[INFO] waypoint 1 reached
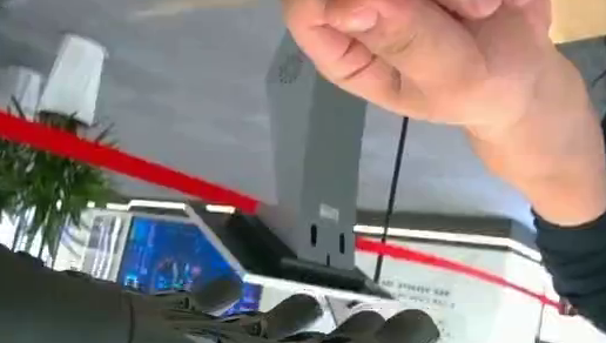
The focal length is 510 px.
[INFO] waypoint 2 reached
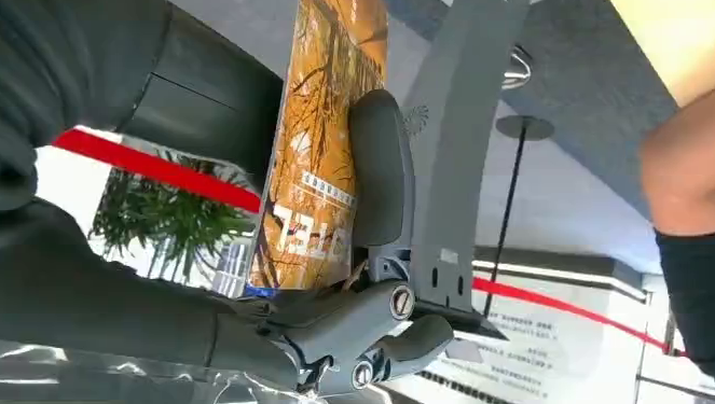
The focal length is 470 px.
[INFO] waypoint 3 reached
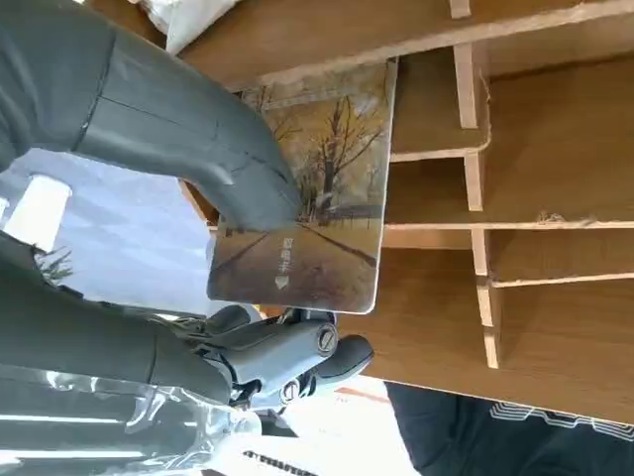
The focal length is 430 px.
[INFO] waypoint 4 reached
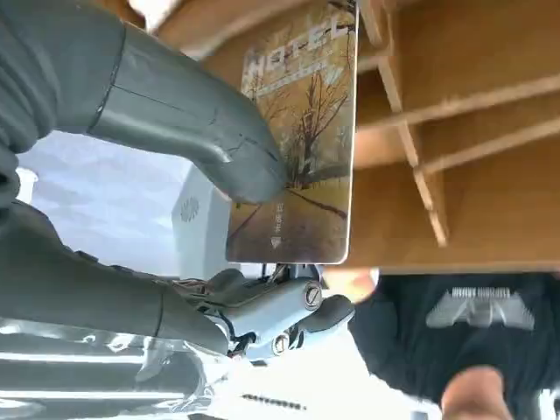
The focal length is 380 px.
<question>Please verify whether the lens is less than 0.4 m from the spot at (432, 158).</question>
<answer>Yes.</answer>
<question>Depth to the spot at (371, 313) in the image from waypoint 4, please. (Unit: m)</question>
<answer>0.78 m or so.</answer>
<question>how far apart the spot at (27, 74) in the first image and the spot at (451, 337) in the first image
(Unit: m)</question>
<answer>I get 4.26 m.</answer>
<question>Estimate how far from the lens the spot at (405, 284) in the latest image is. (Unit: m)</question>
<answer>About 0.84 m from the camera.</answer>
